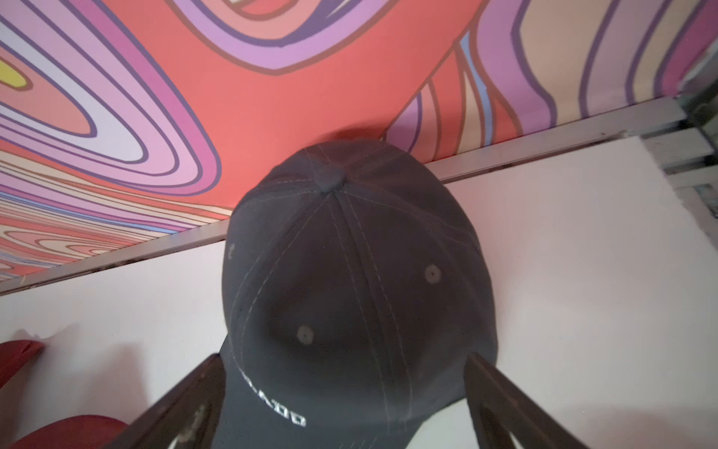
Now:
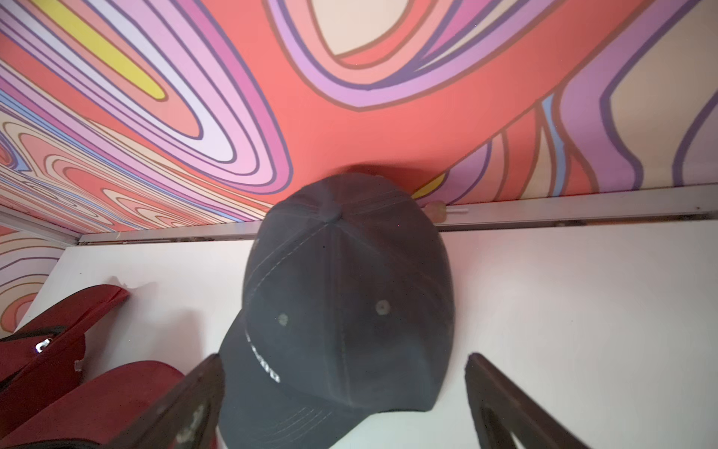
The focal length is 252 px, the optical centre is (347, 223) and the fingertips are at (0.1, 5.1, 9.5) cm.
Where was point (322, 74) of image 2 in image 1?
[224, 30]
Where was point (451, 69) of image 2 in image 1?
[366, 10]
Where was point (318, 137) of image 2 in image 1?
[239, 113]
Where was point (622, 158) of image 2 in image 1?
[538, 96]
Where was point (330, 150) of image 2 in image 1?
[258, 128]
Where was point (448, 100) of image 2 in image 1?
[370, 49]
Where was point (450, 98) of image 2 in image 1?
[371, 47]
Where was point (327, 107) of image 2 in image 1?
[239, 74]
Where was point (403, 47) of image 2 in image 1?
out of view
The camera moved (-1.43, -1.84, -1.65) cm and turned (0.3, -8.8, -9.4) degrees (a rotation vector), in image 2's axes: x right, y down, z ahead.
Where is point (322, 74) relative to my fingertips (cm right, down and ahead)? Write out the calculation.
Match in image 1: (224, 30)
Lens distortion: small
Without the rotation = (224, 30) rotated by (-0.3, 8.8, 9.4) degrees = (300, 28)
Disparity in y = 28 - 74 = -46 px
Pixels from centre = 28 - 223 = -195 px
Depth = (focal length · move down - pixels from centre · move ahead) / disparity = (252 · (-1.84) - (-195) · (-1.65)) / (-46) = (-463.68 - 321.75) / (-46) = -785.43 / (-46) = 17.1 cm
Right of the camera ≈ -1.6 cm
Down from the camera ≈ -9.5 cm
Offset = (right, down, depth) - fingertips = (-1.6, -9.5, 17.1) - (0.1, 5.1, 9.5) = (-1.7, -14.6, 7.6) cm
Between the fingers? no
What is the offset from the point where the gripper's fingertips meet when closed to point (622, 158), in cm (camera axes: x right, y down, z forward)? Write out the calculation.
Match in image 1: (538, 96)
Lens distortion: small, but non-square pixels can throw off triangulation
Depth ≈ 18.6 cm
Right of the camera ≈ 20.5 cm
Down from the camera ≈ -4.5 cm
Offset = (right, down, depth) - fingertips = (20.5, -4.5, 18.6) - (0.1, 5.1, 9.5) = (20.4, -9.6, 9.1) cm
Between the fingers? no
